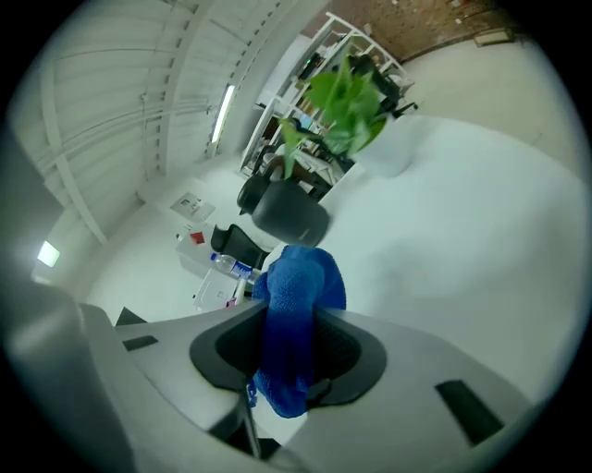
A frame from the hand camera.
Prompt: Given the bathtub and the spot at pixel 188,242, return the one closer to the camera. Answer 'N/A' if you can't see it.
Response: N/A

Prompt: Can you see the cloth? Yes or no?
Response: yes

